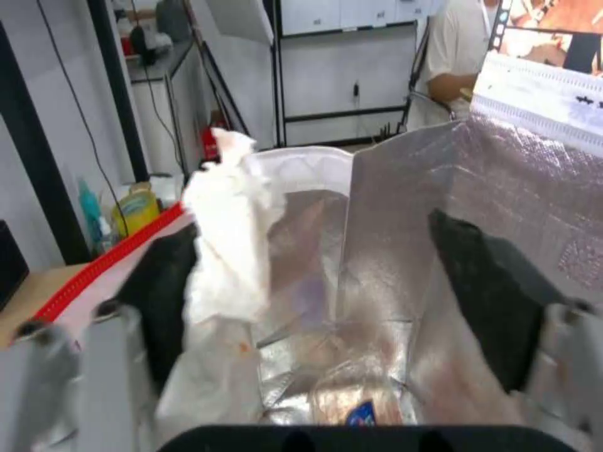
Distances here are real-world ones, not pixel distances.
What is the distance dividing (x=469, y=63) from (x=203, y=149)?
73.78 inches

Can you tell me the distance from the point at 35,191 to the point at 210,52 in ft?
6.51

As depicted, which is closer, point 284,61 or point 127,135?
point 127,135

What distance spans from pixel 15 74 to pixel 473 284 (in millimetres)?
840

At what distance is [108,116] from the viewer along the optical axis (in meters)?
1.12

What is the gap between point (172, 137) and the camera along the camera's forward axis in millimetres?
1650

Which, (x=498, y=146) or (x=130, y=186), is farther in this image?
(x=130, y=186)

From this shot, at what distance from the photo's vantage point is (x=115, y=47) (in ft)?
3.58

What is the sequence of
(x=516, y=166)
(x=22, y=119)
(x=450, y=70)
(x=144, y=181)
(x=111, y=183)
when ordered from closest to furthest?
(x=516, y=166) < (x=22, y=119) < (x=111, y=183) < (x=144, y=181) < (x=450, y=70)

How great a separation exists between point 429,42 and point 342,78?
3.947ft

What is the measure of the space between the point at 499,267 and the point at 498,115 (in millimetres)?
152

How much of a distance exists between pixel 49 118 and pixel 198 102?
5.619 feet

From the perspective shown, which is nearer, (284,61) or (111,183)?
(111,183)

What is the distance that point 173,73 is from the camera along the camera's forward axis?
1.69m

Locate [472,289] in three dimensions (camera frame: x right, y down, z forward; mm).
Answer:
(56, 16, 101)

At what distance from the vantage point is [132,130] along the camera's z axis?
3.984 feet

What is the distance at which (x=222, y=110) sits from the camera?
257.6cm

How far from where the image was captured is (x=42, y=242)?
2.449 ft

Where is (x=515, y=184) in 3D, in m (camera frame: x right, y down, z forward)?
(0.146, -0.021, 0.210)

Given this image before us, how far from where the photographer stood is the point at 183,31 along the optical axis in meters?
2.16

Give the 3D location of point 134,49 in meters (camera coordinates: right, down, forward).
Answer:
(-0.921, -0.722, 1.666)

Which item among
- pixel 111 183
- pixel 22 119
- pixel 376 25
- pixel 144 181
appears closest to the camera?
pixel 22 119

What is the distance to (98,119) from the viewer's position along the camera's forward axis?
1.04m
